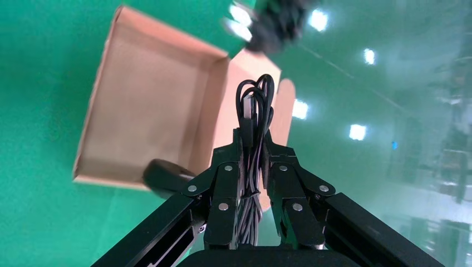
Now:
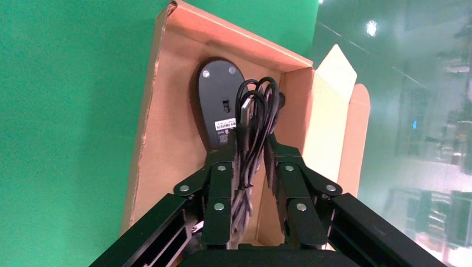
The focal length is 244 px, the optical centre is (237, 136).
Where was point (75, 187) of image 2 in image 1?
[55, 115]
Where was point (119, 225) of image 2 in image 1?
[81, 146]
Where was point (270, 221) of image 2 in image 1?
[196, 167]
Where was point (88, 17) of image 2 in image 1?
[74, 13]
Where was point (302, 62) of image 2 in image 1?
[220, 53]
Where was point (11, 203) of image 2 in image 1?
[14, 117]
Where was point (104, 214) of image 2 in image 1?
[72, 137]
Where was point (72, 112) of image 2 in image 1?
[58, 69]
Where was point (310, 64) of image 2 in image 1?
[227, 55]
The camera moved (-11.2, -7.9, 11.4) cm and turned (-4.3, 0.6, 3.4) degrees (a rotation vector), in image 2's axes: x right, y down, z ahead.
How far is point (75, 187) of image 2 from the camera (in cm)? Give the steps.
Same point in image 1: (55, 115)
Lens distortion: small
With the camera's turn undone = (55, 115) rotated by (4.3, -0.6, -3.4) degrees = (48, 107)
Parallax in y = 107 - 187 = -80 px
Pixels from centre = 107 - 136 = -29 px
Depth = (focal length * move down - pixels from centre * move ahead) / parallax = (244 * (-7.9) - (-29) * 11.4) / (-80) = (-1927.6 - (-330.6)) / (-80) = -1597 / (-80) = 20.0 cm
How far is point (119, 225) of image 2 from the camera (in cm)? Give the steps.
Same point in image 1: (81, 146)
Lens distortion: small
With the camera's turn undone = (81, 146) rotated by (4.3, -0.6, -3.4) degrees = (78, 137)
Parallax in y = 137 - 225 = -88 px
Pixels from centre = 137 - 136 = 1 px
Depth = (focal length * move down - pixels from centre * move ahead) / parallax = (244 * (-7.9) - 1 * 11.4) / (-88) = (-1927.6 - 11.4) / (-88) = -1939 / (-88) = 22.0 cm
